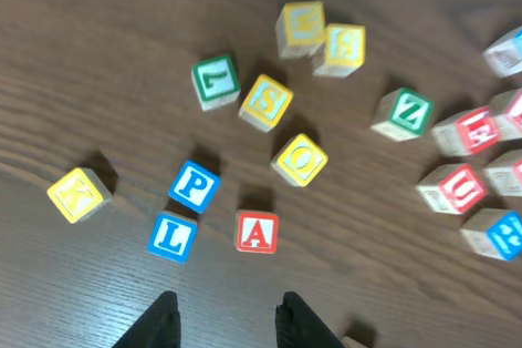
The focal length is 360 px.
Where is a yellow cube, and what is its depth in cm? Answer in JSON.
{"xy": [298, 163], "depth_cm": 27.2}
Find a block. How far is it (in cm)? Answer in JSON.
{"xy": [80, 194], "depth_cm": 26.0}
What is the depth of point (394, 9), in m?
0.31
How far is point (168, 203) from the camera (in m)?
0.29
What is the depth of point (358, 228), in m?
0.31
